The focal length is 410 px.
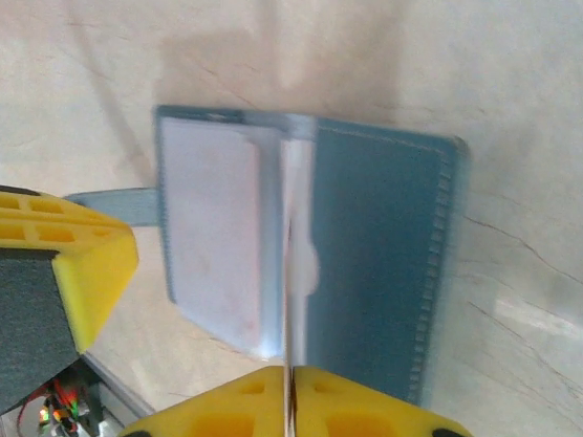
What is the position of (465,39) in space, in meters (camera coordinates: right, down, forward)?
(0.045, -0.046, 0.109)

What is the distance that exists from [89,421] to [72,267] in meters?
0.317

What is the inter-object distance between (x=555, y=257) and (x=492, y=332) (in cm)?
2.9

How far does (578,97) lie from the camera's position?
0.316ft

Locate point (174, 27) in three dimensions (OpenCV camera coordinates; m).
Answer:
(-0.051, -0.083, 0.180)

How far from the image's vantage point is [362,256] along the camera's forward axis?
137 mm

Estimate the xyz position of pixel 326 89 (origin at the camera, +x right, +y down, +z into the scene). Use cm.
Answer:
(1.2, -4.3, 13.8)

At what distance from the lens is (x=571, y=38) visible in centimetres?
9.5

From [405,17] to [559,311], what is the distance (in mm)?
90

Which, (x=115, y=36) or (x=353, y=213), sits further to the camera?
(x=115, y=36)

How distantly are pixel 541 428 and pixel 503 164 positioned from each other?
0.077 metres

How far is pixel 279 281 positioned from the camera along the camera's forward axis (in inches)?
6.50

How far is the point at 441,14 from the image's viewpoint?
11.1cm

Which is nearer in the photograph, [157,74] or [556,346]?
[556,346]

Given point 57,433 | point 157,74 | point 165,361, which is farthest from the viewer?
point 57,433

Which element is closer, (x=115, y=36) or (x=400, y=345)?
(x=400, y=345)

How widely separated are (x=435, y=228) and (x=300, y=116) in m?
0.061

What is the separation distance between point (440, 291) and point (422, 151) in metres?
0.044

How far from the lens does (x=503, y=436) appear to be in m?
0.124

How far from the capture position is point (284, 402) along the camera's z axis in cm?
7.2

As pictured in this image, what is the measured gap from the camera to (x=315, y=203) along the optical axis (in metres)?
0.147

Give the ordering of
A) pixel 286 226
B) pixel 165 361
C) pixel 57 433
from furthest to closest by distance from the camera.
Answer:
pixel 57 433, pixel 165 361, pixel 286 226

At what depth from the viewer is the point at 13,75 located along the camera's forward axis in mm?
309
